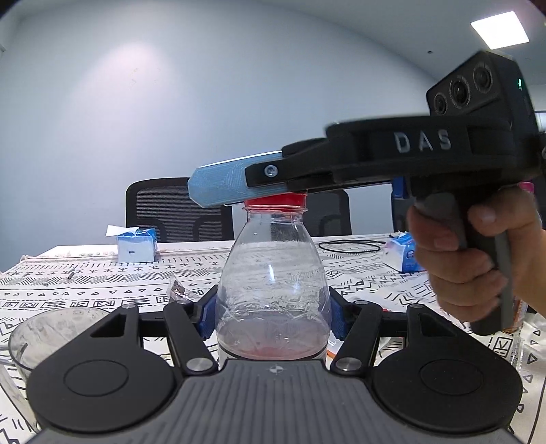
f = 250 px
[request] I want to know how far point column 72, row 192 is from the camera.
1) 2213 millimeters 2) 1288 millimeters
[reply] 2
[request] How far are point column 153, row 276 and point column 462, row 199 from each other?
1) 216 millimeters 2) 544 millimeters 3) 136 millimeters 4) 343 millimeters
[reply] 2
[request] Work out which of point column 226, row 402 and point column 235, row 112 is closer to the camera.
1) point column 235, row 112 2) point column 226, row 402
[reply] 2
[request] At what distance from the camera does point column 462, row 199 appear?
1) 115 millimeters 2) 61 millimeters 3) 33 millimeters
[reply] 1
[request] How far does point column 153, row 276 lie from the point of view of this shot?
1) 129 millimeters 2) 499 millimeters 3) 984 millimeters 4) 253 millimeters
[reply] 2
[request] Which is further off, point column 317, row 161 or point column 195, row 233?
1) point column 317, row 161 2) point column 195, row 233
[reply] 2
